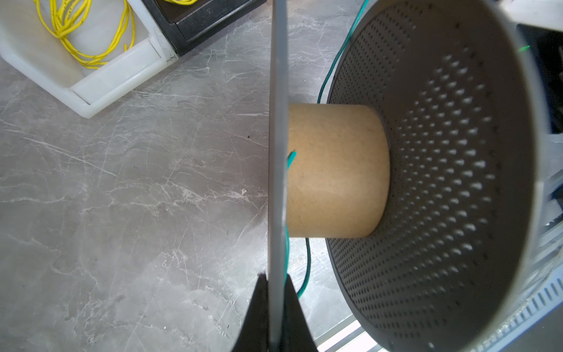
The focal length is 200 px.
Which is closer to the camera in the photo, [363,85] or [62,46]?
[363,85]

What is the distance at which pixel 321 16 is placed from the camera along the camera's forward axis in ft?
0.848

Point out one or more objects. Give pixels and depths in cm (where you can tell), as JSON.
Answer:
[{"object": "grey marble tabletop", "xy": [122, 197], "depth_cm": 24.3}, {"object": "brown cardboard core", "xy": [335, 170], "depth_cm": 10.0}, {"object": "grey spool", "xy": [432, 182], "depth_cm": 7.6}, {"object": "teal wire", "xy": [308, 263]}]

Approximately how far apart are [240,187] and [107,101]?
0.170 meters

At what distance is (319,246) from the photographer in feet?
0.824

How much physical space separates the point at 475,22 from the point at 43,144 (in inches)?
15.34

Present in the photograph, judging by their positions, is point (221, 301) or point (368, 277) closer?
point (368, 277)

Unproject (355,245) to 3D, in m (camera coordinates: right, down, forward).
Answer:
(0.053, 0.045, 0.129)

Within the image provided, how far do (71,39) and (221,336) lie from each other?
0.387 metres

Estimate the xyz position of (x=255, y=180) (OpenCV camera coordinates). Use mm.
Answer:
(-24, 9, 250)

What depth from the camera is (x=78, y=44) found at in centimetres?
24.0

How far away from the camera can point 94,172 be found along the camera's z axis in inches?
9.55

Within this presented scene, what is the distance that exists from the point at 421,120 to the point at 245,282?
0.243 meters

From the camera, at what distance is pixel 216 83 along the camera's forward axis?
0.251 metres

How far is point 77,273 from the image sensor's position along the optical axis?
9.42 inches

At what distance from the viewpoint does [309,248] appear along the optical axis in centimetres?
24.0

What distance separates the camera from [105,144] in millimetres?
244

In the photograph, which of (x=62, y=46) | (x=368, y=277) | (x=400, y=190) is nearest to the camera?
(x=400, y=190)
